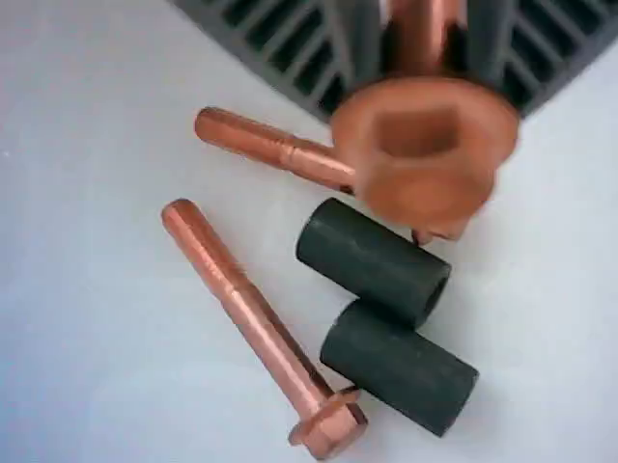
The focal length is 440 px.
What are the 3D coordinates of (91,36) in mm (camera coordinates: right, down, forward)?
(-94, -86, 199)

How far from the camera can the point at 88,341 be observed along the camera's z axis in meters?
0.23

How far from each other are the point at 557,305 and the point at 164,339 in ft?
0.73

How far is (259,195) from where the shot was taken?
0.736 ft

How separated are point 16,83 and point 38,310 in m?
0.11

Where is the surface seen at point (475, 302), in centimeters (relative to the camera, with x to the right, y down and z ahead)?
(10.0, 4.3, 25.0)

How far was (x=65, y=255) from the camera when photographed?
8.69 inches

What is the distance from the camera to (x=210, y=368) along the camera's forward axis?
0.24 meters

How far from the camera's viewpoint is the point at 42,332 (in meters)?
0.23

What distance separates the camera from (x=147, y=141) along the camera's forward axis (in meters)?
0.21

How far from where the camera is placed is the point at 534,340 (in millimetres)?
259

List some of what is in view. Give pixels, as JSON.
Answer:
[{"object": "bolt", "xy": [425, 145]}]

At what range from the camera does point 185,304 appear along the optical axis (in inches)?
9.17

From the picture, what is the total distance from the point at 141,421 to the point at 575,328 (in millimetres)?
256

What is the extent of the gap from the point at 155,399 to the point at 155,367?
2.0 cm
